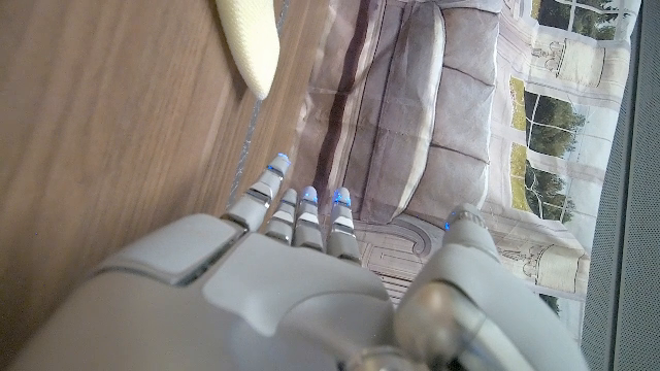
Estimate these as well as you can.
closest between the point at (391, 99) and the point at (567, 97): the point at (391, 99)
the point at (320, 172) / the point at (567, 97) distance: 28.0 in
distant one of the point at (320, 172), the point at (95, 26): the point at (320, 172)
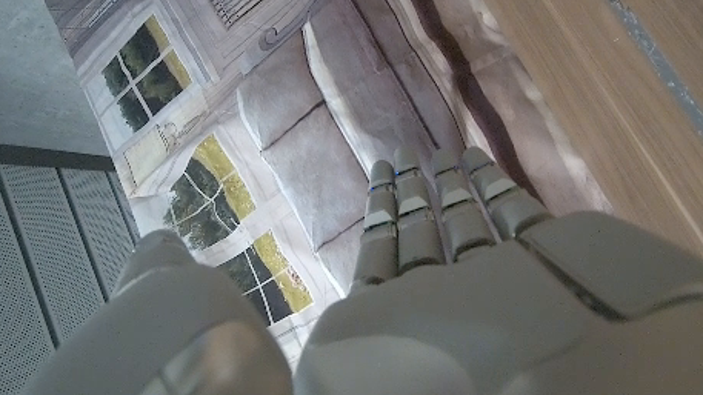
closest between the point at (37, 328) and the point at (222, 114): the point at (222, 114)
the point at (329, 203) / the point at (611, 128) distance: 16.2 in
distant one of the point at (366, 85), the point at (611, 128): the point at (366, 85)
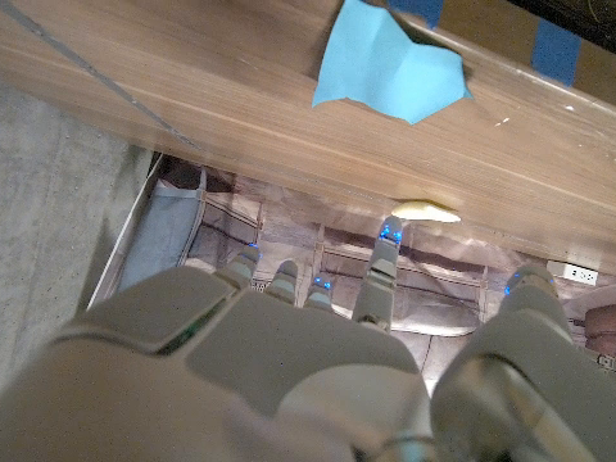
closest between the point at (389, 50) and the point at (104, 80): the point at (389, 50)
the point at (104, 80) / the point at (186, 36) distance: 7.1 in
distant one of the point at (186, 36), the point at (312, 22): the point at (186, 36)
